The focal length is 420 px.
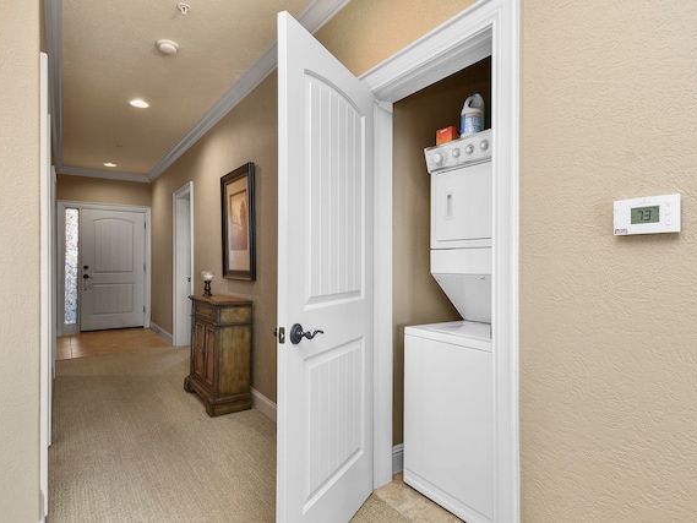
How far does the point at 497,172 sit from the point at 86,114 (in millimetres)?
4413

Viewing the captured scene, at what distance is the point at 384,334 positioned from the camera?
2119 mm

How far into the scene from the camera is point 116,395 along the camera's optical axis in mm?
3666

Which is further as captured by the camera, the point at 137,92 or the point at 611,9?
the point at 137,92

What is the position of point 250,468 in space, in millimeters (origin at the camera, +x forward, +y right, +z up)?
(2314, -538, -1142)

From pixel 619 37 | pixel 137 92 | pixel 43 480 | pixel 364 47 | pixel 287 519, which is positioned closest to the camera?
pixel 619 37

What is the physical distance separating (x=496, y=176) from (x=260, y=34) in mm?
2050

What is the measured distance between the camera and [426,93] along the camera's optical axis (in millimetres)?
2420

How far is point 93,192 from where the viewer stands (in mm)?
6986

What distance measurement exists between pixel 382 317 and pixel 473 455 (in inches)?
29.0

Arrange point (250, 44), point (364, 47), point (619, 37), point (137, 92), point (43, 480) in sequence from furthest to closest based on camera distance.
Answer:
point (137, 92), point (250, 44), point (364, 47), point (43, 480), point (619, 37)

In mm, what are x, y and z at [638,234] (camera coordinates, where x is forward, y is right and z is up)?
(1100, 779, 72)

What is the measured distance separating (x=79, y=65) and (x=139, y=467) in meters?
2.90

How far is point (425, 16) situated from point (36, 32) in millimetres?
1521

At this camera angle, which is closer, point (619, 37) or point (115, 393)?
point (619, 37)

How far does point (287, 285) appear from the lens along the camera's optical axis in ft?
4.74

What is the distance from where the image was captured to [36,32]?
1598 millimetres

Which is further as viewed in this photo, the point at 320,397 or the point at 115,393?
the point at 115,393

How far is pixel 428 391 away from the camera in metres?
1.98

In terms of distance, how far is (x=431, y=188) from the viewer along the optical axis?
2.12m

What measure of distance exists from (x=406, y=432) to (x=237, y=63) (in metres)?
2.80

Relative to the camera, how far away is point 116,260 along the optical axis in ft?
23.8

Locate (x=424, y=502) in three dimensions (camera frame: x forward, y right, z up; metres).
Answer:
(1.95, 0.36, -1.13)
